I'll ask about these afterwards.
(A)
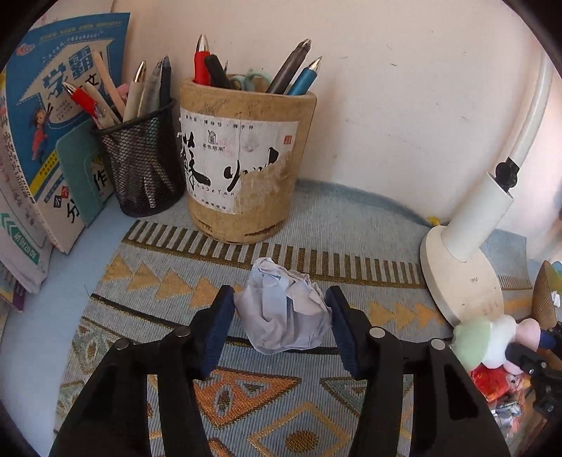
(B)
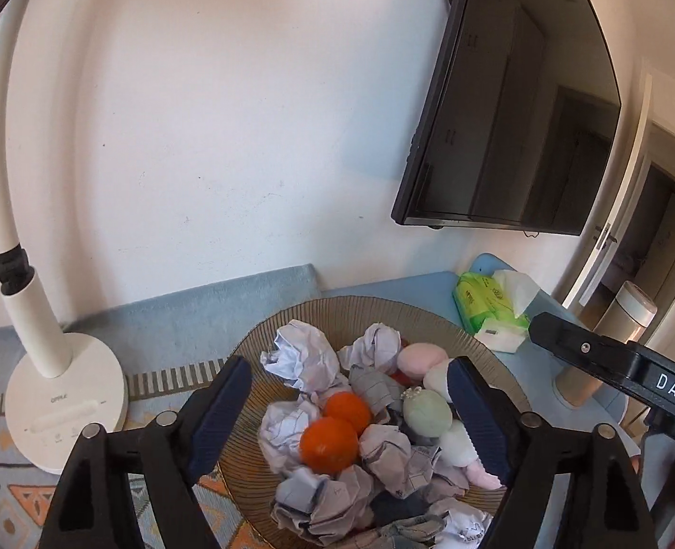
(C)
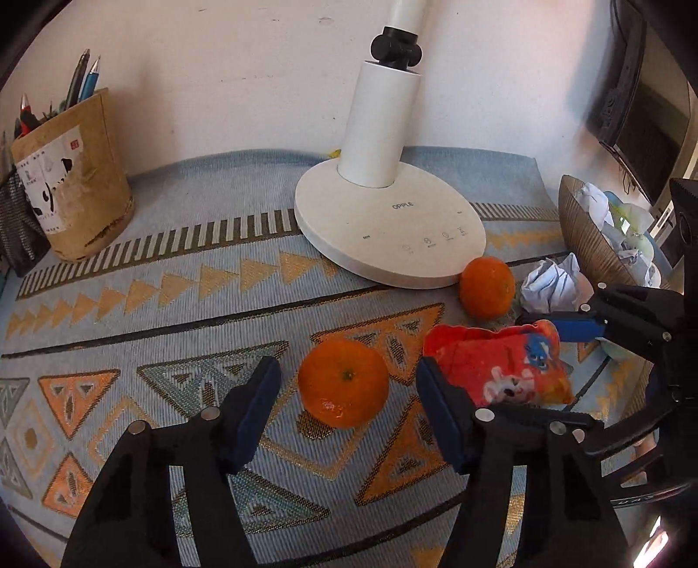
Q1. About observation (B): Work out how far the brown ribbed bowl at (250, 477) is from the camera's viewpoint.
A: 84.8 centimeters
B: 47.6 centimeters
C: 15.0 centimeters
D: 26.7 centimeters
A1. C

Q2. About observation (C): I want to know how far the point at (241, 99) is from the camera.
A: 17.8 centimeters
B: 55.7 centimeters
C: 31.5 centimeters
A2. A

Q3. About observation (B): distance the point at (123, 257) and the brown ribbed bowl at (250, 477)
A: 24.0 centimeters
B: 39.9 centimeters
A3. A

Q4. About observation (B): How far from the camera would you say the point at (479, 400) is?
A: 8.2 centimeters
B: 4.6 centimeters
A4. A

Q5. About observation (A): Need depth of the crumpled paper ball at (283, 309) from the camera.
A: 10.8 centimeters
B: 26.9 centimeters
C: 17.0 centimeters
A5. A

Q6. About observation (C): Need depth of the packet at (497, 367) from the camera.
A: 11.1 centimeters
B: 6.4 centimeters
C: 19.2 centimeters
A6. A

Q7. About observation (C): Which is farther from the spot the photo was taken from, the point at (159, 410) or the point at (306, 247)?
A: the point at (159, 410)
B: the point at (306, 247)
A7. B

